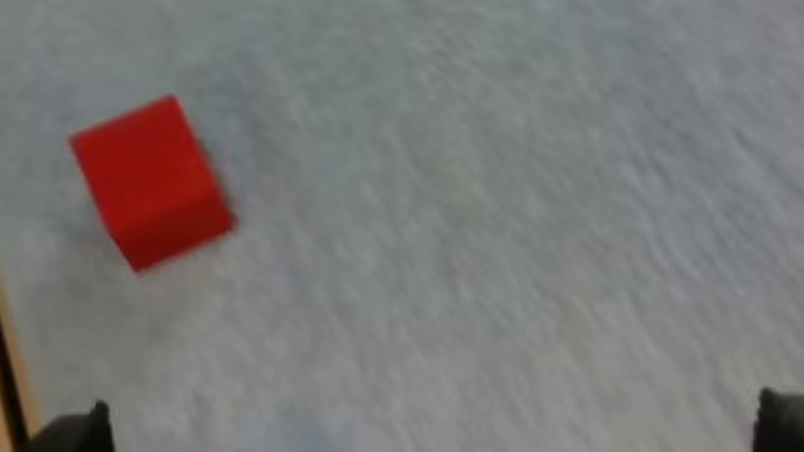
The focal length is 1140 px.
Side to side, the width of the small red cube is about 4 centimeters.
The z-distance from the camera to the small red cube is 38 centimeters.
